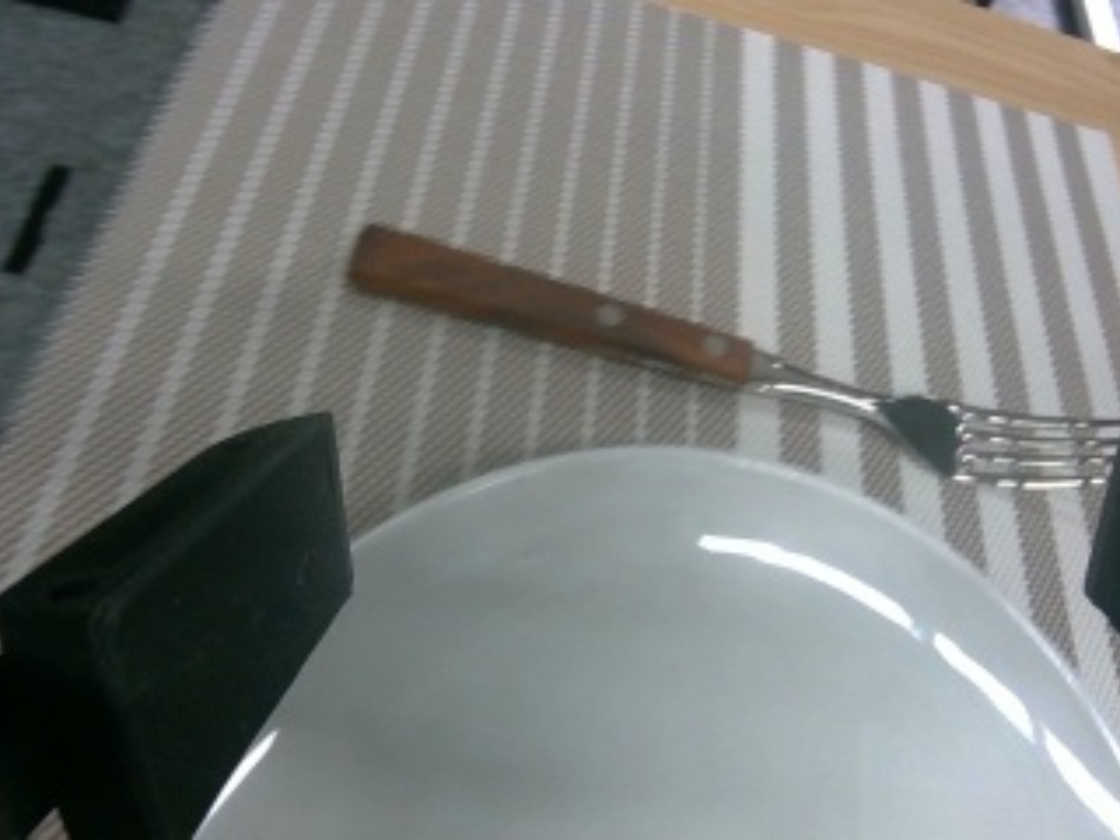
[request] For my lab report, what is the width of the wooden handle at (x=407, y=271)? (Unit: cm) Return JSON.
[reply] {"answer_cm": 1.4}
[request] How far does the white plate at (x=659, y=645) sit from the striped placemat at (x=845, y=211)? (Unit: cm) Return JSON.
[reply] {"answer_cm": 14.8}
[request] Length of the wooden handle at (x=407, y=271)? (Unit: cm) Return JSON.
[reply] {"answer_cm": 10.0}
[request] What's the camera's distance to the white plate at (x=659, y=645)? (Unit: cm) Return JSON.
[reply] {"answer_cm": 15.7}
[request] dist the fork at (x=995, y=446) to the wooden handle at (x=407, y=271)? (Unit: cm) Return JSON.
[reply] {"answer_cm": 16.1}
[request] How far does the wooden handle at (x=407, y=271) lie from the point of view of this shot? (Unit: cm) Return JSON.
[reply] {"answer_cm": 18.1}
